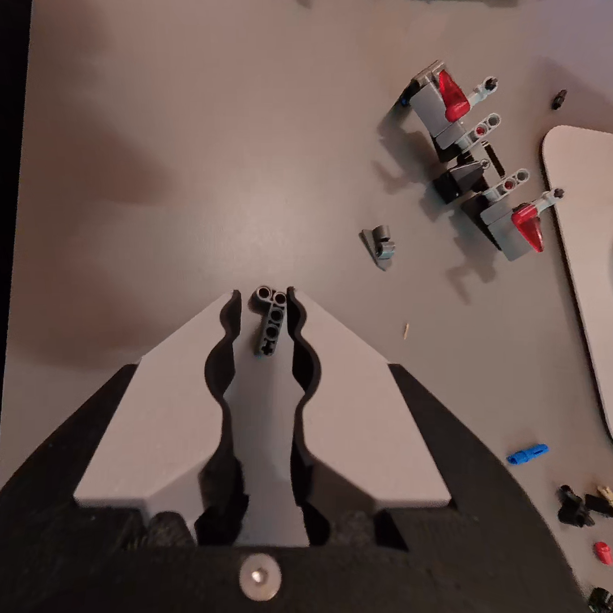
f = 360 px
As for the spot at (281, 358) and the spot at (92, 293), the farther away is the spot at (281, 358).
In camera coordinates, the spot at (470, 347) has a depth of twenty-one centimetres.
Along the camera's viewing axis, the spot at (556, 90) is thirty centimetres out.
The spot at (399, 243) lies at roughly twenty-one centimetres from the camera.
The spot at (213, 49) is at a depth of nineteen centimetres.
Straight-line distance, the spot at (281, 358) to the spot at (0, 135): fifteen centimetres.
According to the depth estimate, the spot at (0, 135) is fourteen centimetres from the camera.
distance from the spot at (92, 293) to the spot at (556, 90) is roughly thirty-four centimetres
